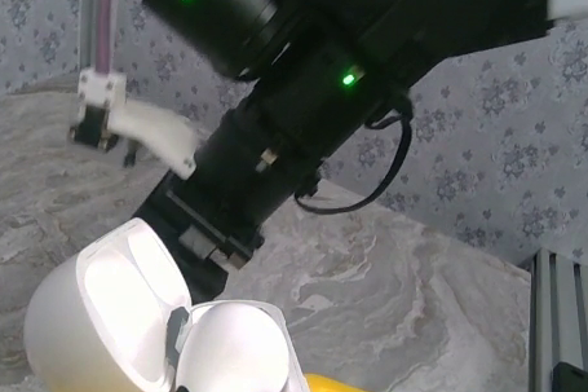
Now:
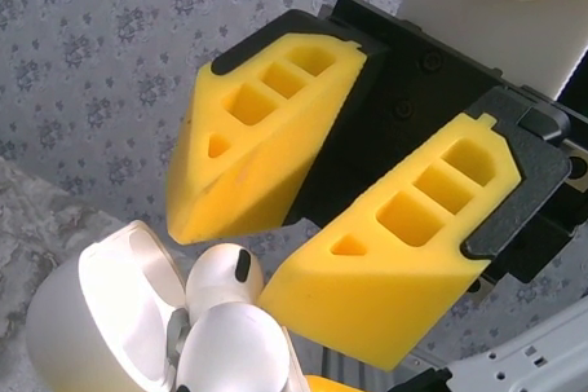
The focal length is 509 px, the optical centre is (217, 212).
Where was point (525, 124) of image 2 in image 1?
moved
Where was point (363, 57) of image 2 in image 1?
moved
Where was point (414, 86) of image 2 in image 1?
moved
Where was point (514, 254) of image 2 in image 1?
moved
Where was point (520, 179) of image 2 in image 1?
moved
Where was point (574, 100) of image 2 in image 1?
out of view
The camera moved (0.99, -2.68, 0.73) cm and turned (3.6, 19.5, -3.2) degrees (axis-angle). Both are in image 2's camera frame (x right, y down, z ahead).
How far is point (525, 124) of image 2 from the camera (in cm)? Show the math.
Same point in image 1: it moved, so can't triangulate
Estimated depth ≈ 11.6 cm
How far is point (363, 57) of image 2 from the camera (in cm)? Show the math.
Same point in image 1: it moved, so can't triangulate
Estimated depth ≈ 13.0 cm
